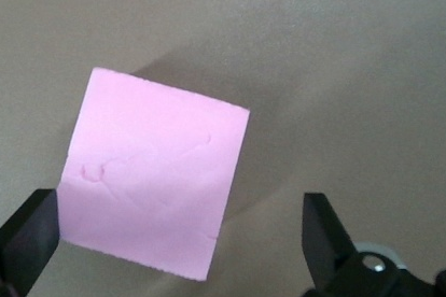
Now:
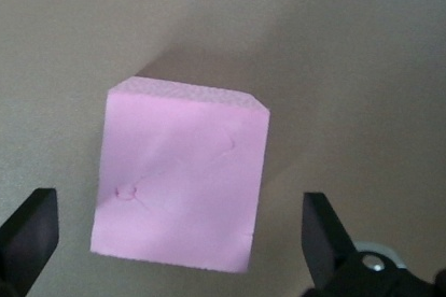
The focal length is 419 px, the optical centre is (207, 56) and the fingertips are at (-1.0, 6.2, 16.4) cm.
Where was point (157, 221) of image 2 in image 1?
[119, 208]
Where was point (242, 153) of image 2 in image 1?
[217, 148]
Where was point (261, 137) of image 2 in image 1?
[238, 134]
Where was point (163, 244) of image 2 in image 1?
[121, 236]
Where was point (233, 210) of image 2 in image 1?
[199, 208]
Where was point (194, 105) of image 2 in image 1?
[176, 93]
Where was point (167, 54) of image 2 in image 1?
[161, 63]
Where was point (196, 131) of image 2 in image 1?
[174, 119]
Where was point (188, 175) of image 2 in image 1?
[159, 164]
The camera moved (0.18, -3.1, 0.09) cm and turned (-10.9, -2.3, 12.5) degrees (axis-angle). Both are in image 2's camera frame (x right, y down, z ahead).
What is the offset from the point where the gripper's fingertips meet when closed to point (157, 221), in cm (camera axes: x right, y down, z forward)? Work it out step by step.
In image 1: (119, 208)
Lens distortion: small
With the camera's turn undone = (119, 208) rotated by (10.9, 2.3, -12.5) degrees = (165, 135)
Disparity in y = 135 - 221 = -86 px
Pixels from centre = 135 - 56 = 79 px
Depth = (focal length * move down - pixels from centre * move ahead) / disparity = (419 * (-3.1) - 79 * 0.09) / (-86) = (-1298.9 - 7.11) / (-86) = -1306.01 / (-86) = 15.2 cm
Right of the camera = (x - centre x) * depth / focal length = (157 - 207) * 15.2 / 419 = -1.8 cm
Down from the camera = (y - centre y) * depth / focal length = (221 - 56) * 15.2 / 419 = 6.0 cm
From the fingertips = (right, down, depth) - fingertips = (-1.8, 6.0, 15.2) - (-1.0, 6.2, 16.4) = (-0.8, -0.2, -1.2) cm
Between the fingers? yes
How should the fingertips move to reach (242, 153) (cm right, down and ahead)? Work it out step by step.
In image 1: (217, 148)
Lens distortion: small
With the camera's turn undone = (217, 148) rotated by (10.9, 2.3, -12.5) degrees = (244, 62)
Disparity in y = 62 - 153 = -91 px
Pixels from centre = 62 - 56 = 6 px
Depth = (focal length * move down - pixels from centre * move ahead) / disparity = (419 * (-3.1) - 6 * 0.09) / (-91) = (-1298.9 - 0.54) / (-91) = -1299.44 / (-91) = 14.3 cm
Right of the camera = (x - centre x) * depth / focal length = (242 - 207) * 14.3 / 419 = 1.2 cm
Down from the camera = (y - centre y) * depth / focal length = (153 - 56) * 14.3 / 419 = 3.3 cm
From the fingertips = (right, down, depth) - fingertips = (1.2, 3.3, 14.3) - (-1.0, 6.2, 16.4) = (2.2, -2.9, -2.1) cm
Between the fingers? no
